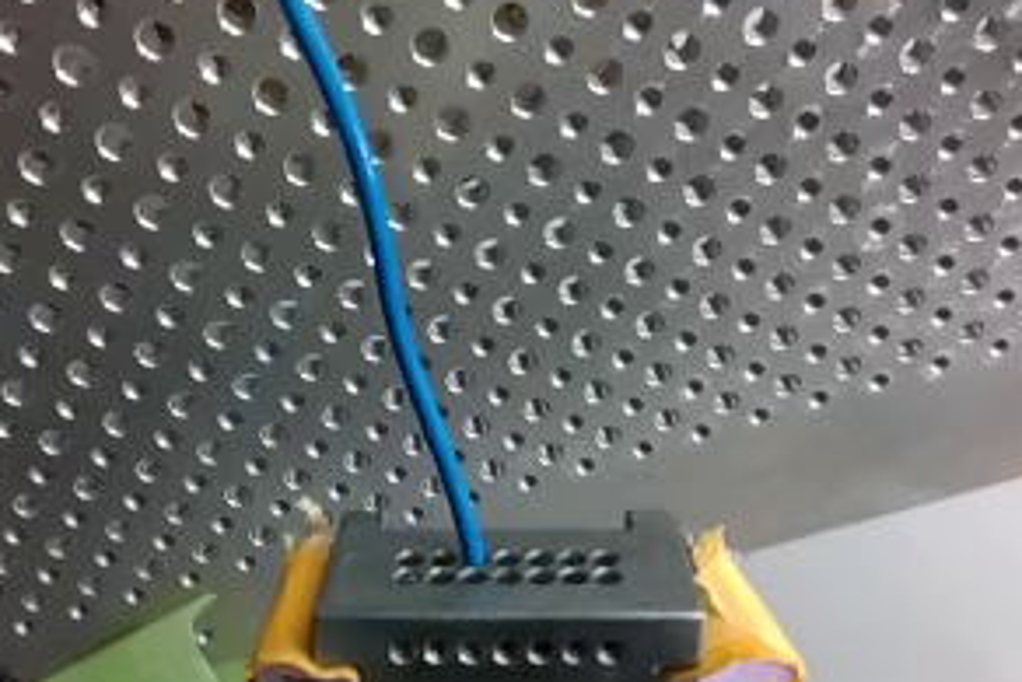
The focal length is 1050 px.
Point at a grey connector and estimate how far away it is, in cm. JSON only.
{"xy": [512, 585], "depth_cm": 11.5}
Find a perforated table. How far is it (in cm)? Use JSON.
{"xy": [824, 243], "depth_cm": 31.0}
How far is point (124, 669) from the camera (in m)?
0.38
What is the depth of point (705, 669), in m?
0.11
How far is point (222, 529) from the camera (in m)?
0.35
